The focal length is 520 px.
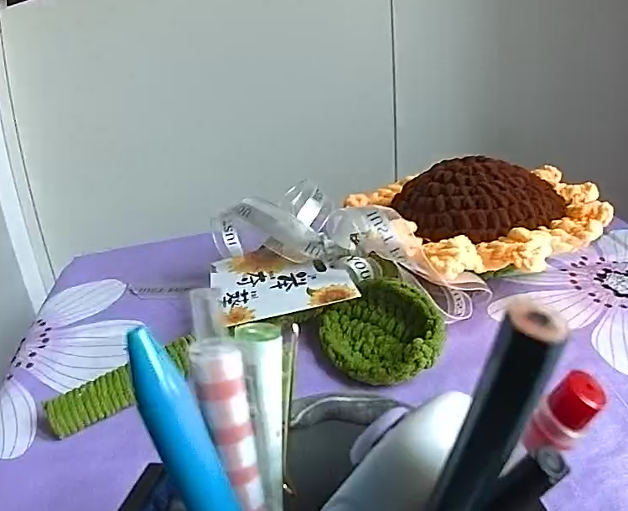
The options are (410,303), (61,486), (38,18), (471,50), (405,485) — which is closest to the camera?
(405,485)

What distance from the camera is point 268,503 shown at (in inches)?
3.91

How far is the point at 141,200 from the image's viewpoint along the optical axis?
689 millimetres

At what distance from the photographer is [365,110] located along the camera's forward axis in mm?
701

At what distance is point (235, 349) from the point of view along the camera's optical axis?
9.7 cm

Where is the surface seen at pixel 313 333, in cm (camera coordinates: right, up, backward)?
(-0.1, -5.0, -32.8)

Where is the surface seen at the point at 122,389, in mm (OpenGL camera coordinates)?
(-109, -73, -270)

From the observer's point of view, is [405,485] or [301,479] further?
[301,479]

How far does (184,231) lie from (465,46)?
484mm

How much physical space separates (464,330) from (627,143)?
2.339 ft

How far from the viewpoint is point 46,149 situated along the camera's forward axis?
631 millimetres

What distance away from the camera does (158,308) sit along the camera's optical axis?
38.2 centimetres

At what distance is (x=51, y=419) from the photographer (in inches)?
9.78

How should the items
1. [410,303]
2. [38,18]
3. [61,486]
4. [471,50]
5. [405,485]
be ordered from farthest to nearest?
[471,50] → [38,18] → [410,303] → [61,486] → [405,485]

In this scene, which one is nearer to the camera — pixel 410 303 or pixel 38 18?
pixel 410 303

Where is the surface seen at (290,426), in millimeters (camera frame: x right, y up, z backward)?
(-6, -42, -123)

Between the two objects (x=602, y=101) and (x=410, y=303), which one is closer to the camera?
(x=410, y=303)

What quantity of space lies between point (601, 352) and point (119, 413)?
0.988 feet

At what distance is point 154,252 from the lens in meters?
0.483

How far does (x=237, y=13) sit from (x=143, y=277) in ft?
1.253

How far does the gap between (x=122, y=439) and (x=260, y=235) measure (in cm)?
18.7

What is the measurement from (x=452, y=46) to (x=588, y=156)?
32.0 centimetres

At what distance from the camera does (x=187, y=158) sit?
67.9 centimetres
